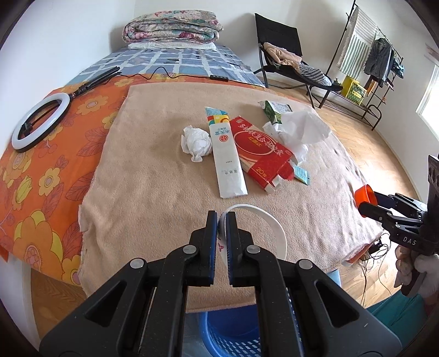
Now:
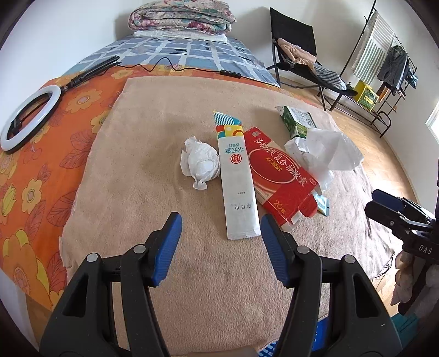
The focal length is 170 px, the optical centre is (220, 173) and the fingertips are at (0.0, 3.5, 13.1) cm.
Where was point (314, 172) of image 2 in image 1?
[289, 146]
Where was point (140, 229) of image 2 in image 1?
[150, 193]
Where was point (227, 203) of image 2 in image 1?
[218, 170]
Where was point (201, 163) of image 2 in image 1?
[196, 141]
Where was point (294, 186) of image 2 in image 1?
[272, 156]
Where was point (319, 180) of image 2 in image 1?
[294, 151]
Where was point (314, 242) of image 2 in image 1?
[297, 204]
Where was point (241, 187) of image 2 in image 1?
[229, 158]
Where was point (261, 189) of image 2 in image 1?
[245, 159]
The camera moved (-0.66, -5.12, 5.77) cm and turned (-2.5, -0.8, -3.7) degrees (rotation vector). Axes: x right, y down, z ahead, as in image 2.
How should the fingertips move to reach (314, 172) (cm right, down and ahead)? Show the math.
Same point in image 1: (289, 146)
Lens distortion: too large to triangulate
Estimated depth: about 22.1 cm
Right of the camera: about 13.8 cm
Down from the camera: about -0.2 cm
Offset = (right, down, depth) - fingertips = (13.8, -0.2, 22.1) - (0.0, 3.5, 13.1) = (13.8, -3.7, 9.0) cm
Would closing now pinch that exact spot? no
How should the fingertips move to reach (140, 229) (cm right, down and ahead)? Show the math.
Same point in image 1: (150, 193)
Lens distortion: too large to triangulate
Estimated depth: about 16.6 cm
Right of the camera: about -8.9 cm
Down from the camera: about 6.3 cm
Offset = (right, down, depth) - fingertips = (-8.9, 6.3, 16.6) - (0.0, 3.5, 13.1) = (-8.9, 2.8, 3.5) cm
Would closing now pinch that exact spot? no
